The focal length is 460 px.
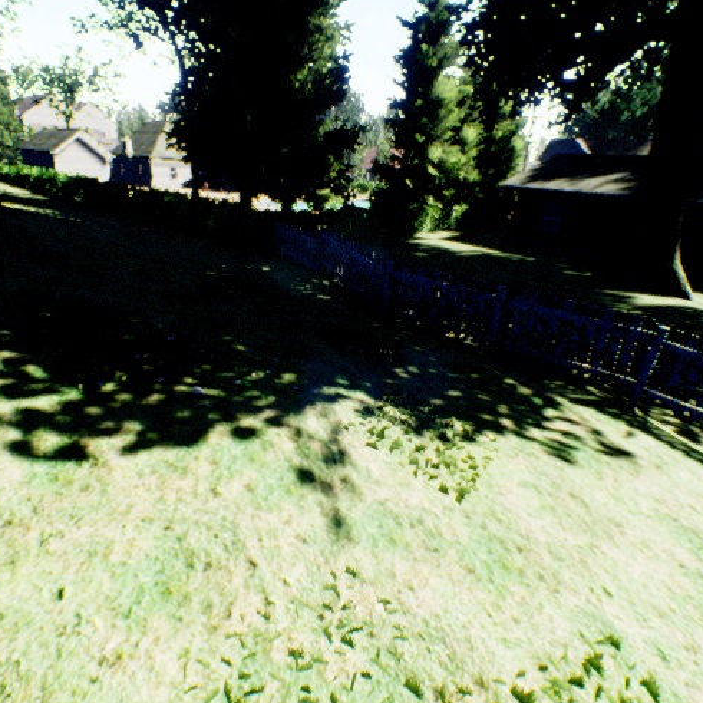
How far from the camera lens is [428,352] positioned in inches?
316

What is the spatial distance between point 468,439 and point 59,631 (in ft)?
13.2

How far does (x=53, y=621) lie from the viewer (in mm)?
2638

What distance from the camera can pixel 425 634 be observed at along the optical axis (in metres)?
3.04

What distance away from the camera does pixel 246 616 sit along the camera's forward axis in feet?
9.41

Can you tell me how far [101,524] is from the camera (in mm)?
3287

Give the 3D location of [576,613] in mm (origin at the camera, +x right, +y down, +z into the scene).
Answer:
(1591, 1835, 3416)

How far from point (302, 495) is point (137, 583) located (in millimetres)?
1359

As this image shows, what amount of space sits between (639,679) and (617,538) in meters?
1.50

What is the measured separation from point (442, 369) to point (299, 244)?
11063 mm

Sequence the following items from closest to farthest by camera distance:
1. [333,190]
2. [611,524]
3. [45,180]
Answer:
[611,524] → [333,190] → [45,180]

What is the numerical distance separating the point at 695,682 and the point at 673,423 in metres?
5.36

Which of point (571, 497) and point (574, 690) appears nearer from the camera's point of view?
point (574, 690)

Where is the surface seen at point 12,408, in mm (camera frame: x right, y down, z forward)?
(-3084, 498, 4210)

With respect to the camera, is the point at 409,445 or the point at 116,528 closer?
the point at 116,528

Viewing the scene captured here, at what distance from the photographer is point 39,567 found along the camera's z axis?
292 centimetres

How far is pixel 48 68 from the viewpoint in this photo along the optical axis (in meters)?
59.6

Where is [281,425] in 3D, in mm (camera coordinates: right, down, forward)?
(-703, 728, 4720)

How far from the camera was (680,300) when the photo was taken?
58.6 ft

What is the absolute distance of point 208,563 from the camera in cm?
310

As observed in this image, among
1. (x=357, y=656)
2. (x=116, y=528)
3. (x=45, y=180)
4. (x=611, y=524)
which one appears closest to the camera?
(x=357, y=656)

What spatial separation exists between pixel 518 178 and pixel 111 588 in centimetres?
3106

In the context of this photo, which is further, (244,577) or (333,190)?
(333,190)
